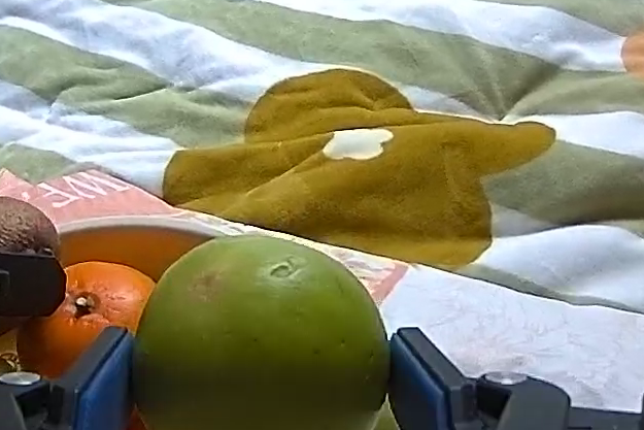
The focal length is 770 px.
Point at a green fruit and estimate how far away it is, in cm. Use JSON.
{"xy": [260, 357], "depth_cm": 12.0}
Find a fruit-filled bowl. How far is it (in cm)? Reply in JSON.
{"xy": [145, 245], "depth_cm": 28.1}
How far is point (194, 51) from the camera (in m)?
0.722
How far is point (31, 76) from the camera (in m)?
0.726
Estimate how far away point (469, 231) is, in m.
0.543
